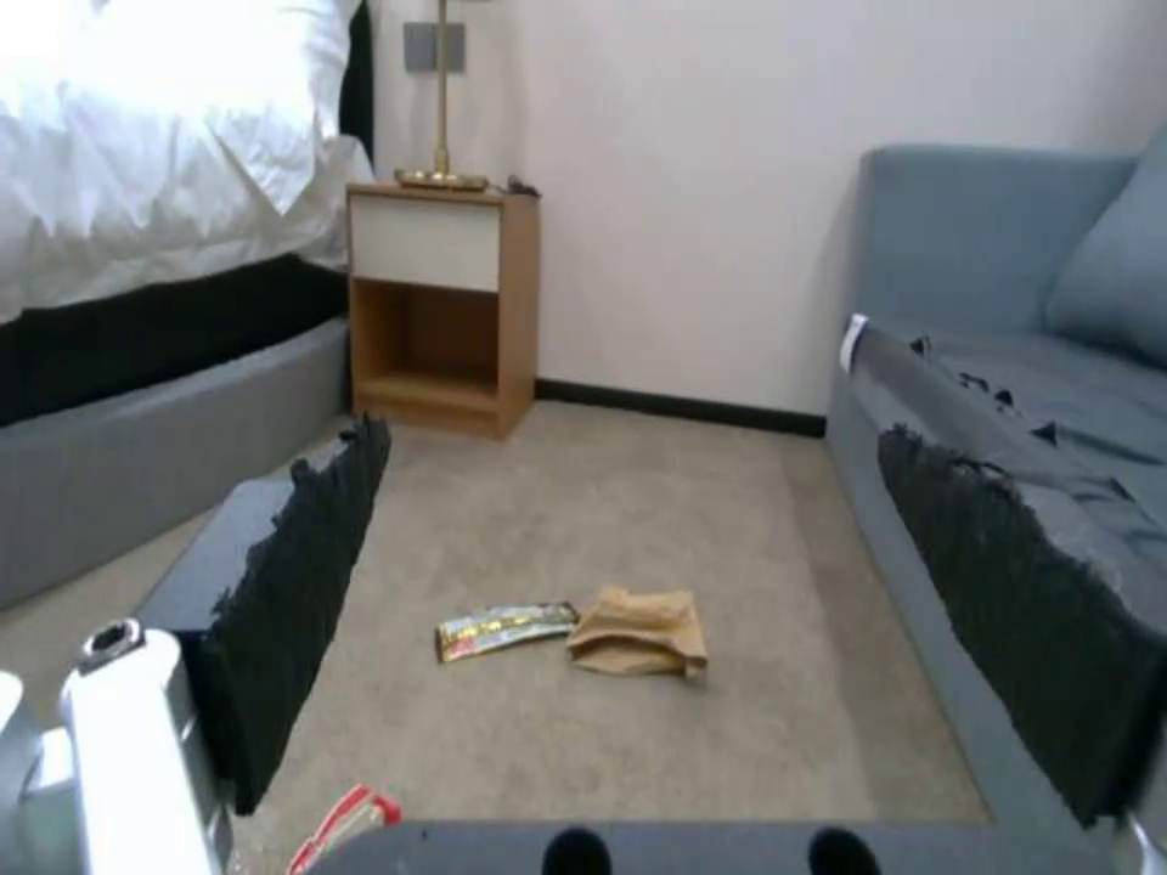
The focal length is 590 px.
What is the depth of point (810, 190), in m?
1.49
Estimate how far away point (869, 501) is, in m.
1.09
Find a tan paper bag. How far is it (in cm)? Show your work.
Pixel: (633, 633)
Edge pixels: (573, 631), (702, 631)
Size in the image = 702 - 573 = 129 px
Physical size ≈ 17.1 cm
Depth = focal length · physical size / size in the image = 590 · 17.1 / 129 = 78.2 cm
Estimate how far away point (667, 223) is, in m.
1.58
